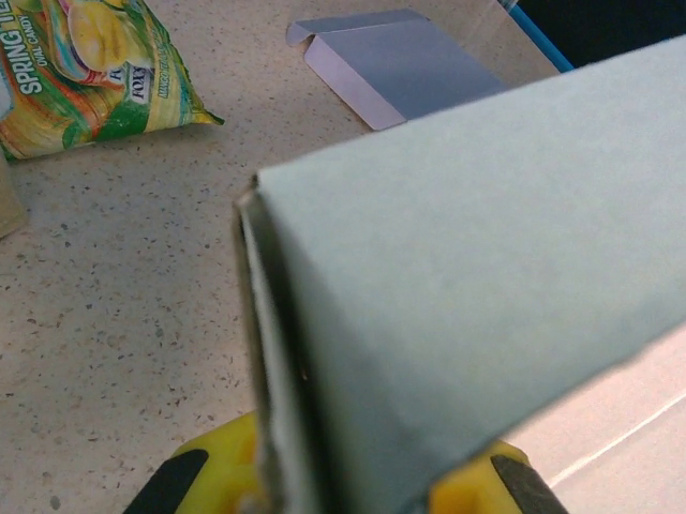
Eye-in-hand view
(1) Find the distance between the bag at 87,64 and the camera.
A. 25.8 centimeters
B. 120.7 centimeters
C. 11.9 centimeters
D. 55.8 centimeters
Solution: A. 25.8 centimeters
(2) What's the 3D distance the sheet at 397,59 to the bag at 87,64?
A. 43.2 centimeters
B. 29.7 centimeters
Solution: B. 29.7 centimeters
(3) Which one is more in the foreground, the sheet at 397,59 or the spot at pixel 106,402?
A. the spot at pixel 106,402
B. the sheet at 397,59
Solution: A. the spot at pixel 106,402
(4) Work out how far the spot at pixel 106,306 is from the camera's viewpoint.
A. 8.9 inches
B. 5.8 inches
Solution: A. 8.9 inches
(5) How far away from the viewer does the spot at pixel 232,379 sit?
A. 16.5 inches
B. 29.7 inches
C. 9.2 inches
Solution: C. 9.2 inches
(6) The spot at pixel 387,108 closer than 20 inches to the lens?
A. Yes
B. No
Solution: A. Yes
